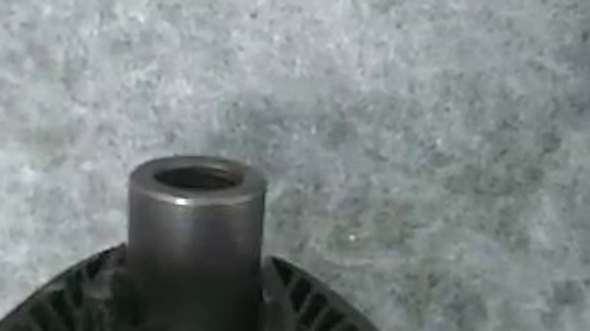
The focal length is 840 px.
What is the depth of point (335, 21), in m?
0.144
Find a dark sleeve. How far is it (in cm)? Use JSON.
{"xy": [194, 291], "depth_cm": 11.6}
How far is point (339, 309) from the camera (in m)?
0.113
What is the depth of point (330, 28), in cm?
14.4
